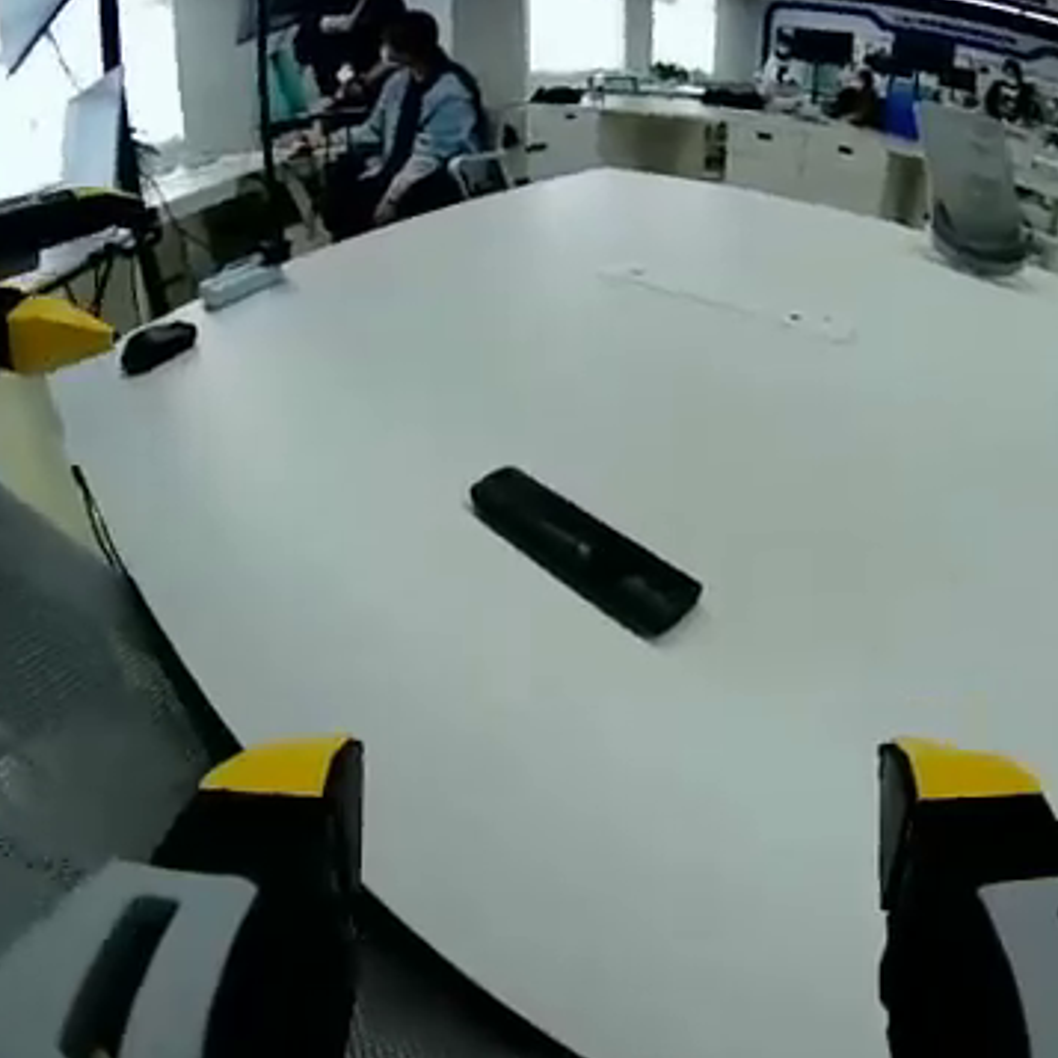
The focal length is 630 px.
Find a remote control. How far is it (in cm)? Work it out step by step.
Pixel: (585, 552)
Edges: (561, 581), (601, 519)
Size in the image = √((601 − 561)² + (581 − 519)²) = 74 px
Actual size ≈ 4.1 cm
Distance = focal length × actual size ÷ size in the image = 630 × 4.1 ÷ 74 = 34.9 cm
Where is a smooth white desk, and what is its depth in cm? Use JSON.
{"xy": [863, 466], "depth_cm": 40.8}
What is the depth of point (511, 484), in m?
0.371
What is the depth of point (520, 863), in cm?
20.4
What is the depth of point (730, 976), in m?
0.166
